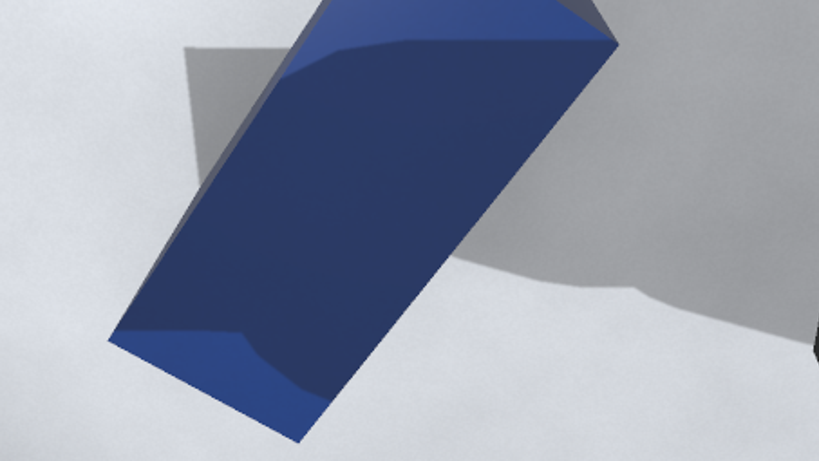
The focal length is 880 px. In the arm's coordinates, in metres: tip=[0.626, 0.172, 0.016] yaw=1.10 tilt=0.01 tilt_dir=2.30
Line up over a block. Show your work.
Block: pixel (367, 154)
Spot straight below the gripper: (378, 195)
Error right in the image ≈ -0.002 m
Error up in the image ≈ 0.006 m
Image right, in the arm's axes = (cos(yaw), sin(yaw)) = (cos(1.10), sin(1.10)) = (0.454, 0.891)
Image up, in the arm's axes = (-sin(yaw), cos(yaw)) = (-0.891, 0.454)
Move = error right × image right + error up × image up = -0.002 × (0.454, 0.891) + 0.006 × (-0.891, 0.454) = (-0.006, 0.001) m
New position = tip + move = (0.626, 0.172) + (-0.006, 0.001) = (0.620, 0.173) m
Distance to move = √((-0.006)² + 0.001²) = 0.006 m
Lined up before the move (within 0.02 m)? 0.006 < 0.02, so yes
